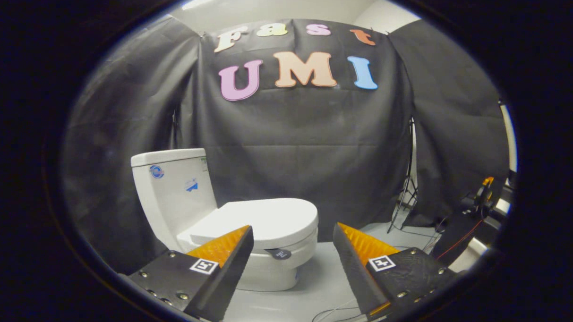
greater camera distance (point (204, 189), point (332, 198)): point (332, 198)
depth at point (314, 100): 0.801 m
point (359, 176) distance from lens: 0.817 m
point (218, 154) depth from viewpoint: 0.916 m
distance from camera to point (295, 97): 0.810 m
